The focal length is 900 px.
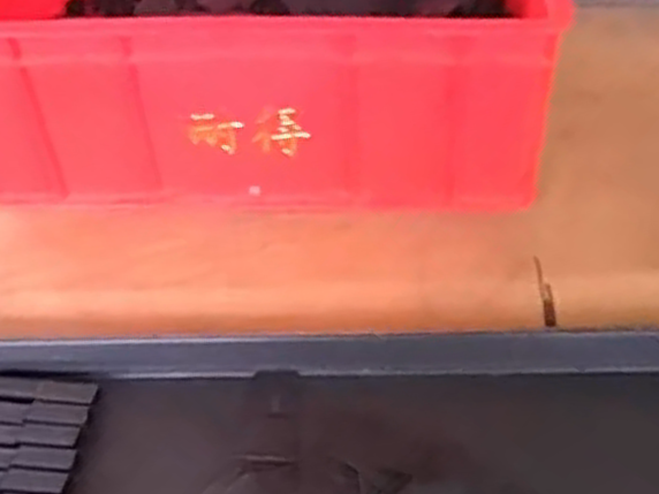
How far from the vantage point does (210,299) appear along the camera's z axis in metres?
0.591

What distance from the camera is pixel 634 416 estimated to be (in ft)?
1.634

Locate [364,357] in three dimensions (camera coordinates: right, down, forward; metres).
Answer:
(0.021, 0.066, 0.528)

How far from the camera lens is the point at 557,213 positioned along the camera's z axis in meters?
0.618

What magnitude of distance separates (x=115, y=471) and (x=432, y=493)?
0.169 m

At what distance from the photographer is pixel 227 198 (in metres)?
0.637

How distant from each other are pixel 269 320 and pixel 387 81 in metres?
0.168

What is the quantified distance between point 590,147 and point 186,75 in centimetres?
29.9

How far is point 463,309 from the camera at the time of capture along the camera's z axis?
580mm

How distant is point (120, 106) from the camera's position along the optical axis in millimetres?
598

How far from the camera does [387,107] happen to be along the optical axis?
574mm

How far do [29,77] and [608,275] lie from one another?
1.297ft

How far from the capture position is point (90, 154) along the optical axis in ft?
2.070

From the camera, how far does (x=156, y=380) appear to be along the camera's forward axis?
0.531 metres

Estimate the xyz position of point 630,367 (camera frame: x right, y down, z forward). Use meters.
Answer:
(0.174, 0.071, 0.514)

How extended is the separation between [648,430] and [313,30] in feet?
0.990

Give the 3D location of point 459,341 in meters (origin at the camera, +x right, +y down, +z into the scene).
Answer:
(0.076, 0.056, 0.525)

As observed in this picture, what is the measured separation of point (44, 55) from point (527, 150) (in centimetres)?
30.9

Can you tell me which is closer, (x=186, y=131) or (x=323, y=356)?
(x=323, y=356)
